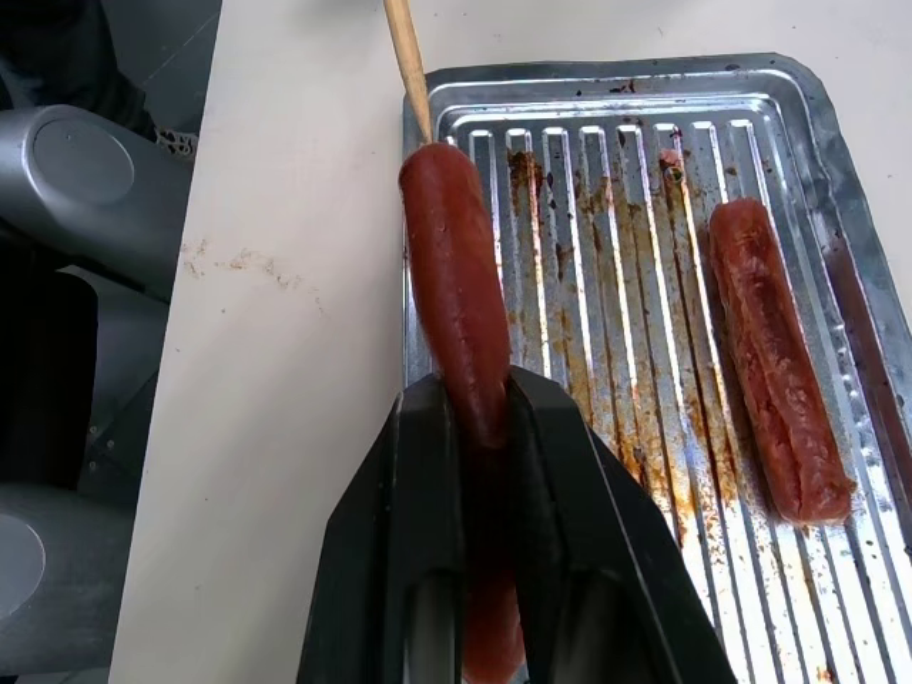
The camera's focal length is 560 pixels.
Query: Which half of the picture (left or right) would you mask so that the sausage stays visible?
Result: left
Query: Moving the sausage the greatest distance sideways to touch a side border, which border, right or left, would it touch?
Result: left
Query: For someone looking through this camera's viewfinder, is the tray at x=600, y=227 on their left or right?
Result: right
